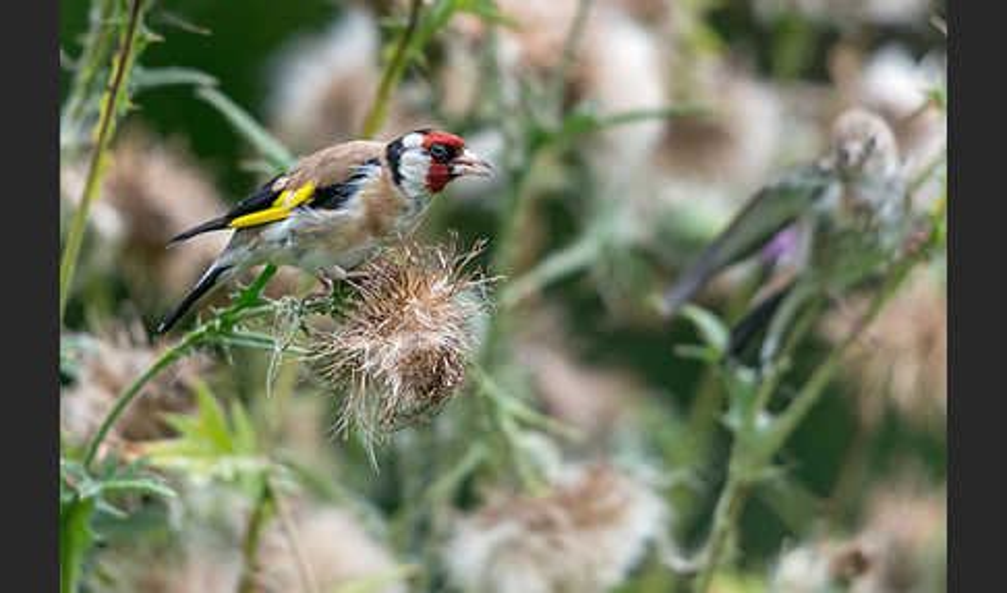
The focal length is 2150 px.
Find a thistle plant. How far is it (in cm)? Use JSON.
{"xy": [403, 336], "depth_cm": 70.6}
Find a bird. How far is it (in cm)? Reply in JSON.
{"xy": [332, 208], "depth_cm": 72.7}
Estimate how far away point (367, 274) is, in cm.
72.3
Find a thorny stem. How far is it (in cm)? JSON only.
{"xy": [179, 351], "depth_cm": 72.4}
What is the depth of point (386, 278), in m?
0.718
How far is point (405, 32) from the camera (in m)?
0.816
